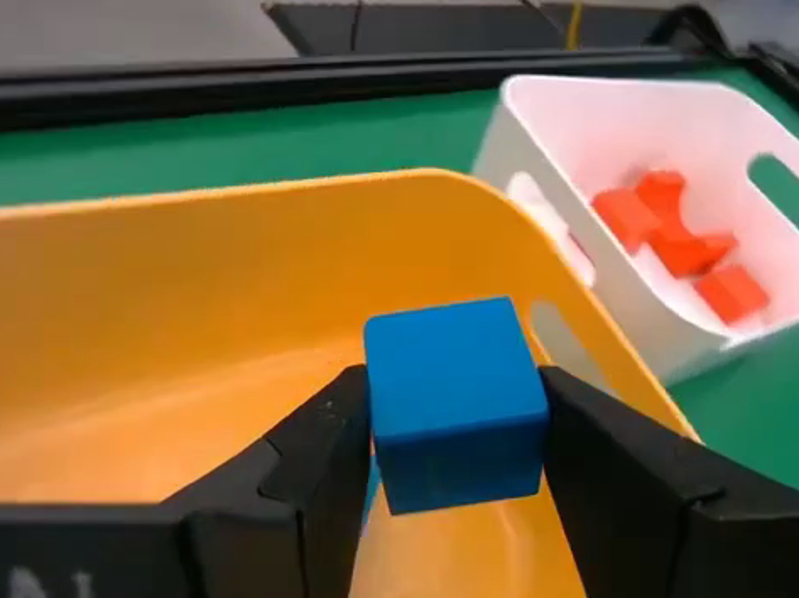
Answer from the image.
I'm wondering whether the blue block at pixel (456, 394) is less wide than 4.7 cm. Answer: yes
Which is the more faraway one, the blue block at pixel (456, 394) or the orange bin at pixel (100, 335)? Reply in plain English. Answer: Between the orange bin at pixel (100, 335) and the blue block at pixel (456, 394), the one that lies farther from the camera is the orange bin.
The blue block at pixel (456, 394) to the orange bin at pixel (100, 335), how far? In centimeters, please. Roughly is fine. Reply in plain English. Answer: distance from the blue block at pixel (456, 394) to the orange bin at pixel (100, 335) is roughly 12 cm
